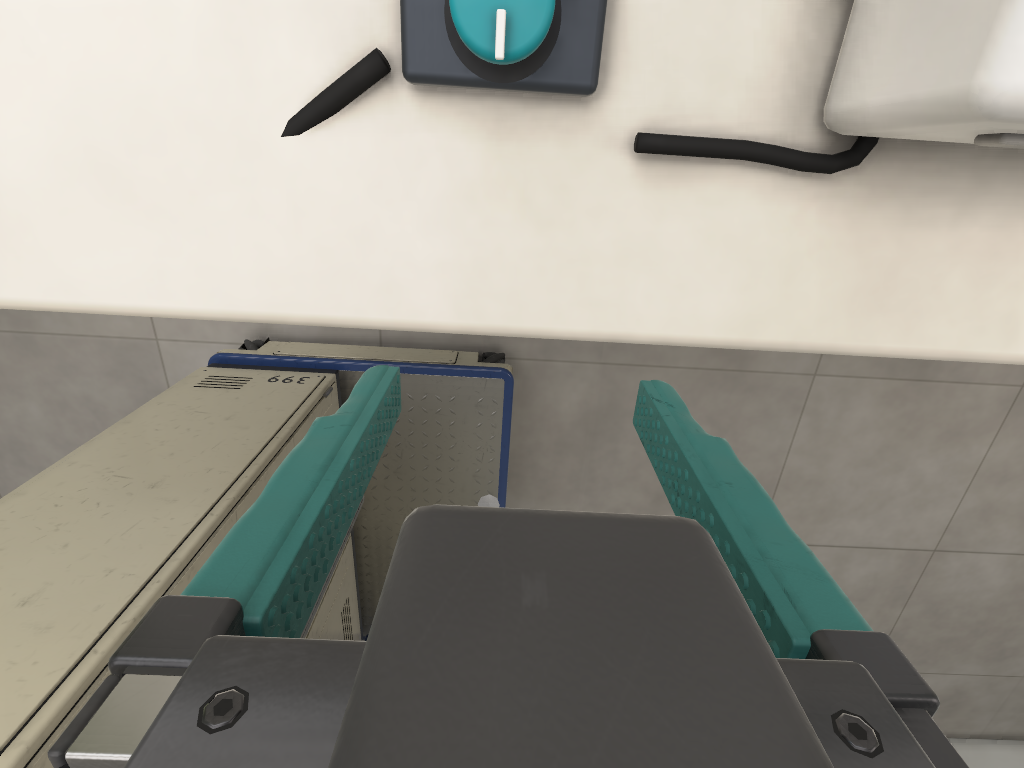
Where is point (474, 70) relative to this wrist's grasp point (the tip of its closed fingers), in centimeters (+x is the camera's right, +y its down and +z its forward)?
(-2.1, -15.9, 7.4)

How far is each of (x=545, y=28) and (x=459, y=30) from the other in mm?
38

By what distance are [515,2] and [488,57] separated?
0.075ft

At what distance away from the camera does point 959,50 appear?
0.180 metres

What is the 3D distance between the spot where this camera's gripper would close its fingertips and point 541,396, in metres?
0.990

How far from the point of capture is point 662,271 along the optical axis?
0.985ft

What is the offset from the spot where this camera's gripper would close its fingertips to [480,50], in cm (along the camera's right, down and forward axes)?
(-1.6, -15.1, 4.8)

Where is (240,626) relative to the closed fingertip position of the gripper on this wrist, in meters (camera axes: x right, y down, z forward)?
(-0.043, 0.032, -0.096)

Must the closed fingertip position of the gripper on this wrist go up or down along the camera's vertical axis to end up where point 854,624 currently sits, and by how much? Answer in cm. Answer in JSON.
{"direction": "down", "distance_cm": 3.4}

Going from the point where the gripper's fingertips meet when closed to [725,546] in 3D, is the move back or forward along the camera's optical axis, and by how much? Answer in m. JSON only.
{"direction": "back", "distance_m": 0.071}

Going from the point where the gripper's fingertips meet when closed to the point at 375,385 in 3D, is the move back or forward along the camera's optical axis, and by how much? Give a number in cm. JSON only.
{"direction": "back", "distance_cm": 2.1}

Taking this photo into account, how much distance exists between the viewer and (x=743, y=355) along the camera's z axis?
1.116 m

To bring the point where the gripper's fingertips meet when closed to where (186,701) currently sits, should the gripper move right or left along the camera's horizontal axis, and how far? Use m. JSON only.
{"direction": "left", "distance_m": 0.037}

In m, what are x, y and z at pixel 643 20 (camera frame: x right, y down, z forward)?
(0.067, -0.184, 0.248)

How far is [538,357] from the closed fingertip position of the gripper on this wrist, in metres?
0.951

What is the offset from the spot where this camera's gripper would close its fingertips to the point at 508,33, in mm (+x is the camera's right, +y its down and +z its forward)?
(-4, -157, 45)

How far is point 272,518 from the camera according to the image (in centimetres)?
9.2

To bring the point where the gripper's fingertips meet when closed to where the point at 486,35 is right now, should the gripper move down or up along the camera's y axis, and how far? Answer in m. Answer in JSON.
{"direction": "up", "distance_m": 0.156}

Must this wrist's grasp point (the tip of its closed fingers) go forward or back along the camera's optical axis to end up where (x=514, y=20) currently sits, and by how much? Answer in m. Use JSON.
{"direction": "forward", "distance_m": 0.043}

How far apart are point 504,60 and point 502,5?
0.065ft
